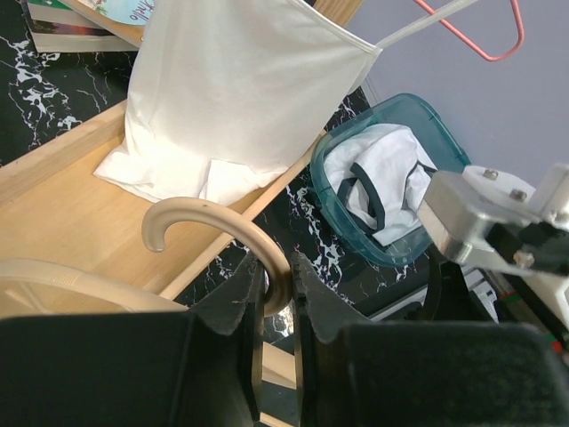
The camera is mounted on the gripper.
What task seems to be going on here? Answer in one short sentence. The gripper seems to be handling a clothes hanger, perhaps to hang up clothing.
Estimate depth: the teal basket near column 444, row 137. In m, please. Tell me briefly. 0.722 m.
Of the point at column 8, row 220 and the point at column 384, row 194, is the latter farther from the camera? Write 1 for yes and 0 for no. 1
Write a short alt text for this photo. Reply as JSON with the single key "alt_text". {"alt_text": "View from a gripper near a curved beige hook, with white cloth draped over a wooden frame and a bin of fabric on a black marbled surface"}
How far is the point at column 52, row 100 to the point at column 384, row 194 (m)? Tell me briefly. Estimated: 0.514 m.
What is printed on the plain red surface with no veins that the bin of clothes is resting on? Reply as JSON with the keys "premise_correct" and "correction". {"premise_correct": false, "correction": "The surface is not plain red; it is black with white marble-like veins."}
